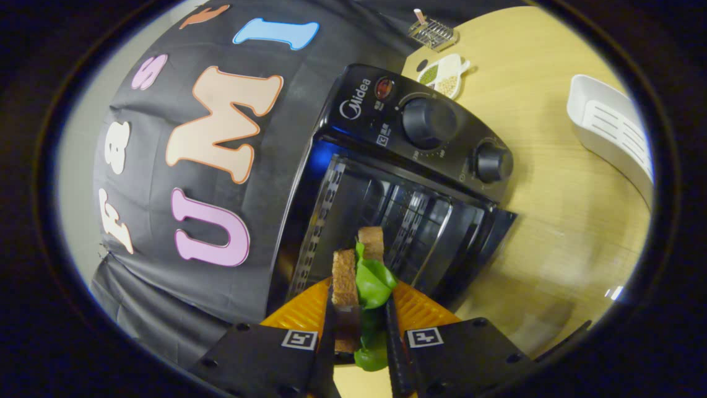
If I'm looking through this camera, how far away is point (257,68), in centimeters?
44 centimeters

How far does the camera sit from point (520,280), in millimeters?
127 millimeters

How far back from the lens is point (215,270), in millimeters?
556 millimeters

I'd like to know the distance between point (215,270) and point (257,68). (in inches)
31 inches

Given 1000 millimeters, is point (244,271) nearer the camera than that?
yes

